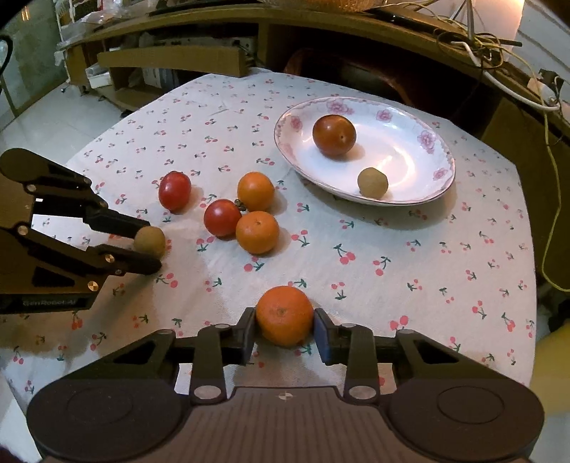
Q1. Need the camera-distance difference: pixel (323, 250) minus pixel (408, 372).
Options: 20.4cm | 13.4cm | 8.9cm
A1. 13.4cm

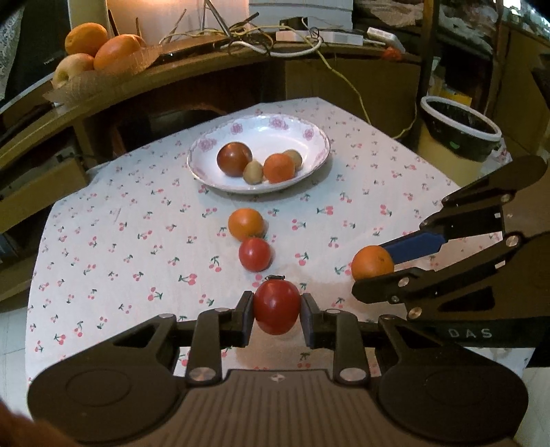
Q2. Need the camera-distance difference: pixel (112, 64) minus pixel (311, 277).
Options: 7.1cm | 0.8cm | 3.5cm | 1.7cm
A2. 3.5cm

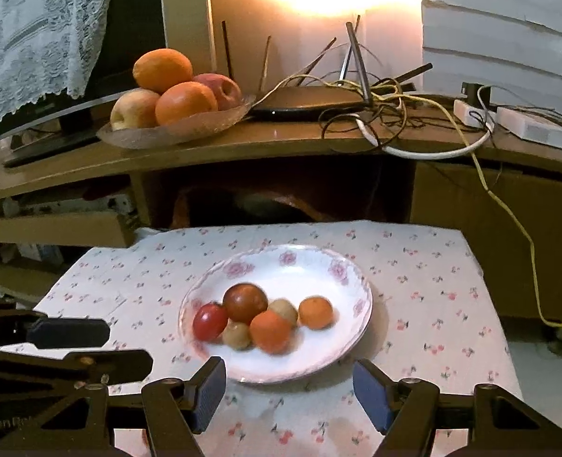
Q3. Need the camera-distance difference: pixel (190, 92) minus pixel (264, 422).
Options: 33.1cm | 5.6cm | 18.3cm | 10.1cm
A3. 18.3cm

